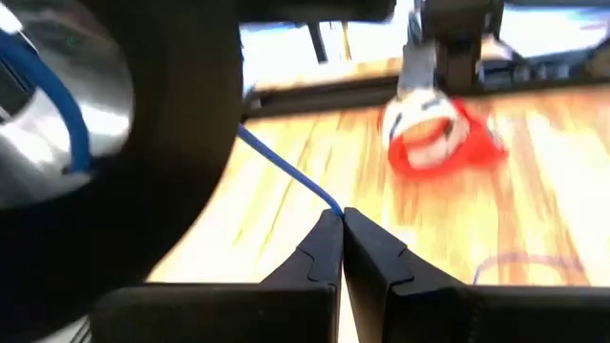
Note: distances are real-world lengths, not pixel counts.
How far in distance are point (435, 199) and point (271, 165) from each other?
237 mm

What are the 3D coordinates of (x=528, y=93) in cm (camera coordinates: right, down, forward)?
(29.5, -10.3, 40.4)

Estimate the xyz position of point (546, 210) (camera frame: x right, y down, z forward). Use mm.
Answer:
(228, 37, 288)

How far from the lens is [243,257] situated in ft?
1.178

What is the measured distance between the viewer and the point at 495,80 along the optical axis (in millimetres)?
417

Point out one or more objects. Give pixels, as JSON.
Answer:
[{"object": "puck", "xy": [143, 153]}, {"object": "blue cord", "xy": [323, 196]}]

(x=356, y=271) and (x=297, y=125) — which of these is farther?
(x=297, y=125)

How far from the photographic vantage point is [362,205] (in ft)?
1.181

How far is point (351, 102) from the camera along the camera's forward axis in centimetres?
50.0

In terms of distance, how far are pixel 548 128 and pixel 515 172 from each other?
81 millimetres

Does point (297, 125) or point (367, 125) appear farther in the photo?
point (297, 125)

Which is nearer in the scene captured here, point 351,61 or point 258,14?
point 258,14

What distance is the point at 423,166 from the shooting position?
13.55 inches

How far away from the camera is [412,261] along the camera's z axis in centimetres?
6.7

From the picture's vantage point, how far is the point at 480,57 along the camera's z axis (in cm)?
41.6

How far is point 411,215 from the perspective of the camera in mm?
330

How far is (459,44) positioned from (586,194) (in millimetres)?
225

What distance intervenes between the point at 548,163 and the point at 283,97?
41.1 cm
